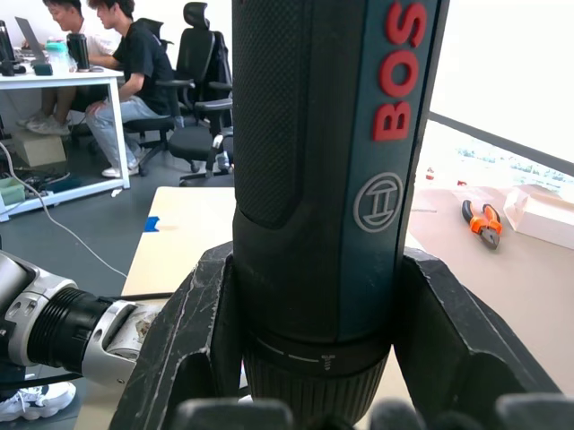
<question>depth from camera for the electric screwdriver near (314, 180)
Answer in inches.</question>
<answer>I'd say 2.3 in.</answer>
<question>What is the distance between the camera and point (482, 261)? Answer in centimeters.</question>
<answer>Approximately 48.6 cm.</answer>
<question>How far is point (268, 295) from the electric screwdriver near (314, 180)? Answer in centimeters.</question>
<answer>I'd say 2.6 cm.</answer>
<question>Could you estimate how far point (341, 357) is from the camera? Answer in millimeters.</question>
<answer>Roughly 73 mm from the viewpoint.</answer>
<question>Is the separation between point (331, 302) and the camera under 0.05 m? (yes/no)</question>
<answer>no</answer>
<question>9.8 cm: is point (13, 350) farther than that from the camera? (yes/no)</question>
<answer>yes</answer>
